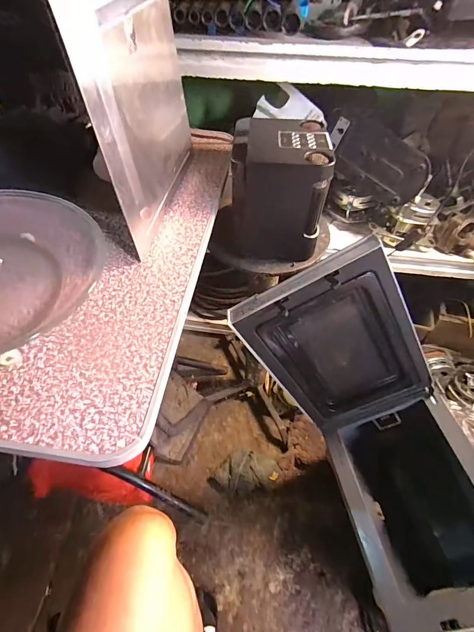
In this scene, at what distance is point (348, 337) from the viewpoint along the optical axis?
0.879 metres

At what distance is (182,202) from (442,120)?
781 mm

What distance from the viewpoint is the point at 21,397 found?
0.920ft

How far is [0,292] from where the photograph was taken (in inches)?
13.37

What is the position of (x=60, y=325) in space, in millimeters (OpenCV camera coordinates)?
(-171, 9, 328)

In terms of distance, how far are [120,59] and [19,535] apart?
3.155ft

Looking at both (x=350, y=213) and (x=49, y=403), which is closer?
(x=49, y=403)

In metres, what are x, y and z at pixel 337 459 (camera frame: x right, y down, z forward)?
(0.199, 0.283, 0.669)

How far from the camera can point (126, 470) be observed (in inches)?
28.96

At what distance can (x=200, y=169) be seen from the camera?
1.731ft

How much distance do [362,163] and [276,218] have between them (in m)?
0.375

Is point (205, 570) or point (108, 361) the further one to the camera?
point (205, 570)

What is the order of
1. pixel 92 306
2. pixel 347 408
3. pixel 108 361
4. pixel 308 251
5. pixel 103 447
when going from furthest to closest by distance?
pixel 347 408 → pixel 308 251 → pixel 92 306 → pixel 108 361 → pixel 103 447

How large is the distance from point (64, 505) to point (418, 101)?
1304mm

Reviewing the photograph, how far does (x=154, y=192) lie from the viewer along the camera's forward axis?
395mm

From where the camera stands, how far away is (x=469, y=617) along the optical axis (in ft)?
1.692

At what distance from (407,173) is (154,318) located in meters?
0.619

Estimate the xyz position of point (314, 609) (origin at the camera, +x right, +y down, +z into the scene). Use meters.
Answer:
(0.161, 0.607, 0.699)

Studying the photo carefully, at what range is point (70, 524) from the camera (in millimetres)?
784

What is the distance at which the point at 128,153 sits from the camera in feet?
1.086

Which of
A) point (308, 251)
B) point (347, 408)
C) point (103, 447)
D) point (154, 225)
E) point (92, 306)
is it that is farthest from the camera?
point (347, 408)

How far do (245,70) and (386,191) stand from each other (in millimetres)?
375

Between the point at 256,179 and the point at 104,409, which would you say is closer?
the point at 104,409
